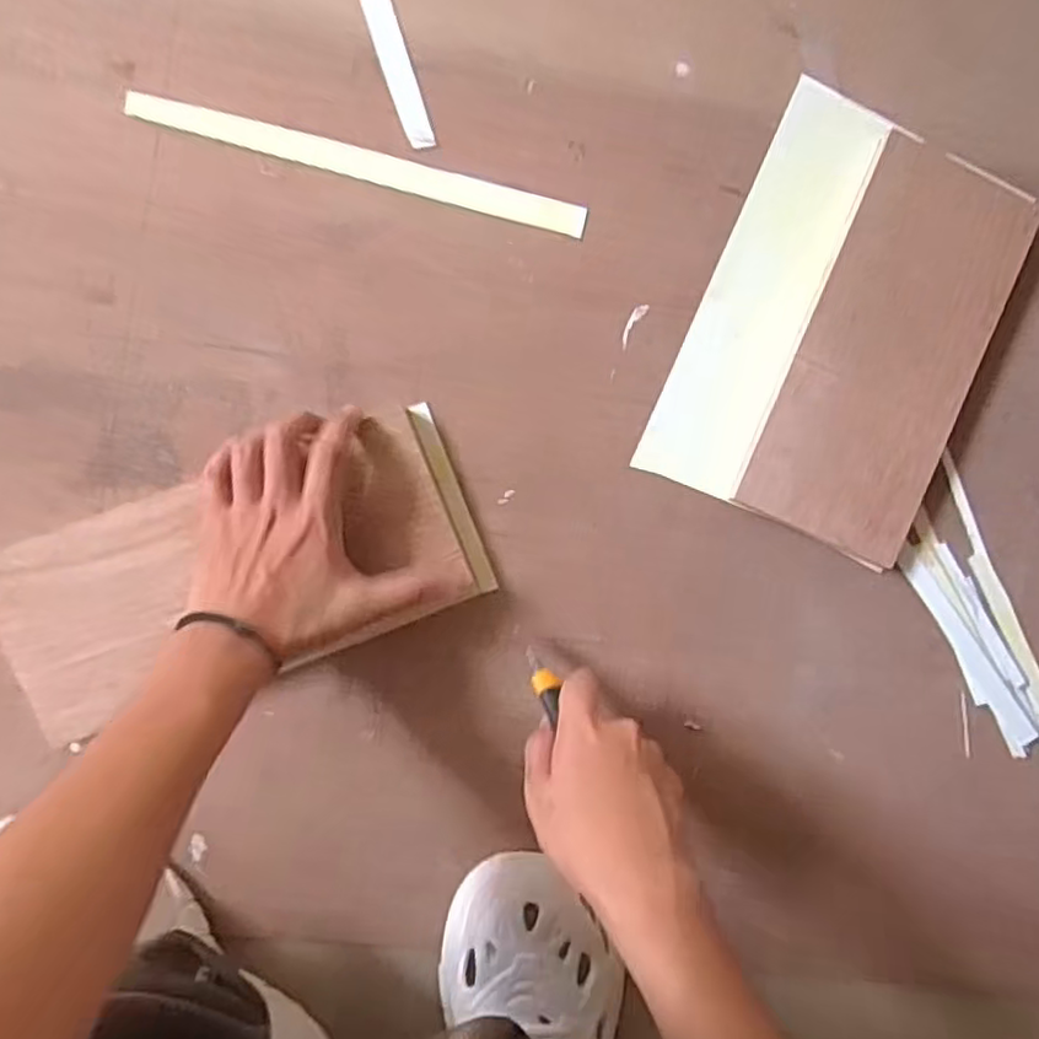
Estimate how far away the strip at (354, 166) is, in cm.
46.5
